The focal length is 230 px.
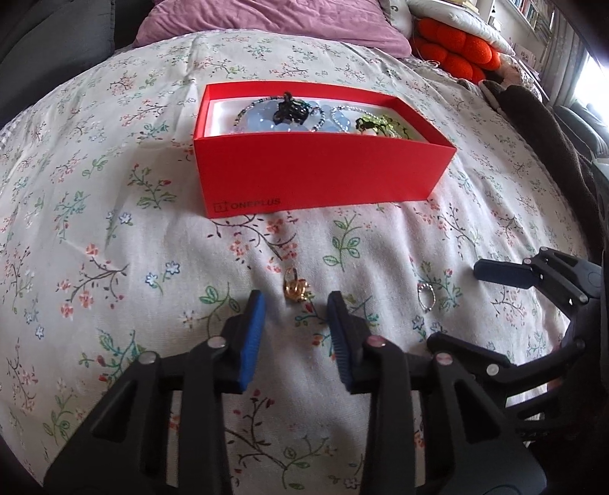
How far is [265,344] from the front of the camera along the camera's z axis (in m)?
0.106

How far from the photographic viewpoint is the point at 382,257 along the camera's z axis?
14.3cm

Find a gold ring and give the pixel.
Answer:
[295,287]

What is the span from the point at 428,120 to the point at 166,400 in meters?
0.410

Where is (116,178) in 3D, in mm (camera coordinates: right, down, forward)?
(-139, -48, 139)

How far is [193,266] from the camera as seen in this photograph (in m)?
0.121

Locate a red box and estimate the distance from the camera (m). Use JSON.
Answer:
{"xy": [315, 175], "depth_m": 0.132}

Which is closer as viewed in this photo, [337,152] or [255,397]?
[255,397]

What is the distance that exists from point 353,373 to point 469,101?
23.44 inches

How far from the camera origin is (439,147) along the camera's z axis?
13.1 centimetres

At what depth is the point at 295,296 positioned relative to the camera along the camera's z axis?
12.3 centimetres

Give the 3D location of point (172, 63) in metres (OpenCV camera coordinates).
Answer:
(-0.187, -0.269, 0.245)

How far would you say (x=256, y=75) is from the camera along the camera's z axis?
10.37 inches

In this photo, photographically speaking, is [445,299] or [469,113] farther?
[469,113]

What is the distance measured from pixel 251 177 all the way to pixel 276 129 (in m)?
0.039

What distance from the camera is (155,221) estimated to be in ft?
0.423

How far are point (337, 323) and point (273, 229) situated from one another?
0.232 ft

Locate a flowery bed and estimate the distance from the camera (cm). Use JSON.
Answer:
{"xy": [113, 213], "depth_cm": 12.4}

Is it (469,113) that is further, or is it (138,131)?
(469,113)

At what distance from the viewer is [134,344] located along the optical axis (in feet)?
0.298
